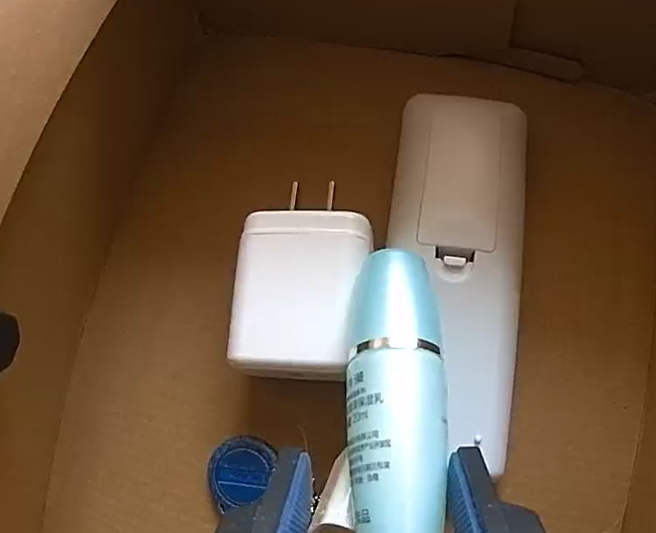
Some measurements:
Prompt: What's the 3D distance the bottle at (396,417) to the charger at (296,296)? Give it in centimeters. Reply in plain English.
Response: It comes to 5.5 cm.

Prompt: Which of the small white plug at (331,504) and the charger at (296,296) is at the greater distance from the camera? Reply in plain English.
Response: Looks like the charger.

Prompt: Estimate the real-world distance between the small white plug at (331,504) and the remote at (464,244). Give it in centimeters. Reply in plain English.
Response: I get 8.8 cm.

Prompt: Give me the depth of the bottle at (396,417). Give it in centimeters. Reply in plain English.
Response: That's 11.7 cm.

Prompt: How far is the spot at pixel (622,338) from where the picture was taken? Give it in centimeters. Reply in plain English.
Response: Close to 16.4 cm.

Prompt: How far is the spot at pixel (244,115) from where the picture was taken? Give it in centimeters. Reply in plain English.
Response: Roughly 21.5 cm.

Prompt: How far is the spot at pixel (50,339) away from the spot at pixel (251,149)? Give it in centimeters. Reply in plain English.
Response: Estimated: 10.6 cm.

